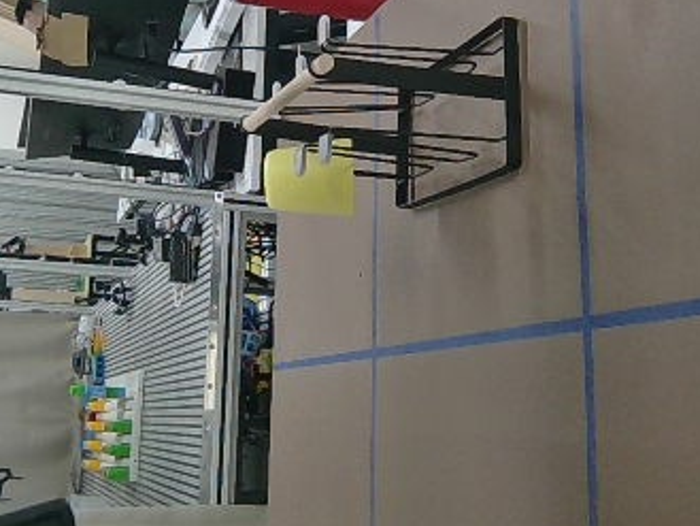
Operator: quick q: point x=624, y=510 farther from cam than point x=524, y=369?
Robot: nope
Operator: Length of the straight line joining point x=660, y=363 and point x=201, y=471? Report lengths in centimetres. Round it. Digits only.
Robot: 161
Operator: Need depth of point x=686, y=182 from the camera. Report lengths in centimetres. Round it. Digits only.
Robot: 62
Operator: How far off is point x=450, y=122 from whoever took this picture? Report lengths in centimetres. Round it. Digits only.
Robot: 93
